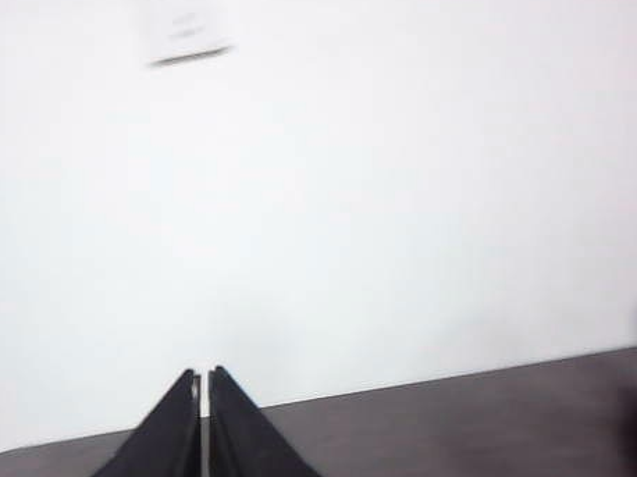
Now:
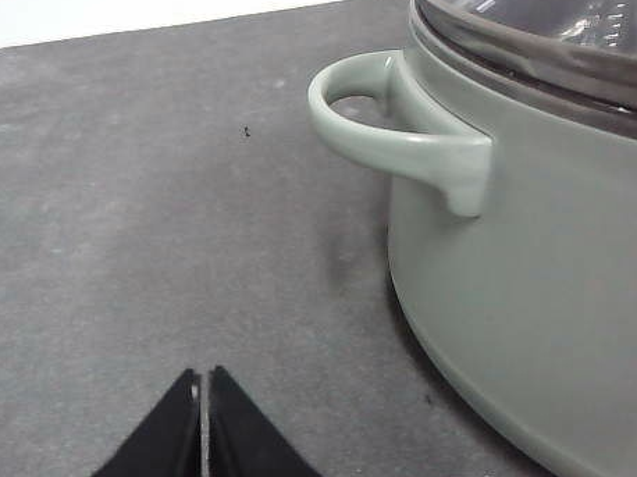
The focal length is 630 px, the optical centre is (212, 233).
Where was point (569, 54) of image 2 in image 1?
out of view
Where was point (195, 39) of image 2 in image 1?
hidden
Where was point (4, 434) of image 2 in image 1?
out of view
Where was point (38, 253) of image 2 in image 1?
out of view
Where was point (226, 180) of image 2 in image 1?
out of view
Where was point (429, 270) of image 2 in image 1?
out of view
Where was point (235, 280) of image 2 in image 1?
out of view
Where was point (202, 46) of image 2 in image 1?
hidden
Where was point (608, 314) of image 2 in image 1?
out of view
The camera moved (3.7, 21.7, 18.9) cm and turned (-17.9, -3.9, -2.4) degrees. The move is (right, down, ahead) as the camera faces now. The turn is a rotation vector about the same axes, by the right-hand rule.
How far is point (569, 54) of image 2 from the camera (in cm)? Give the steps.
In image 1: out of view, so can't triangulate
Estimated depth: about 14.1 cm
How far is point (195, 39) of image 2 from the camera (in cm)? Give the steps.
In image 1: hidden, so can't triangulate
Estimated depth: about 67.7 cm
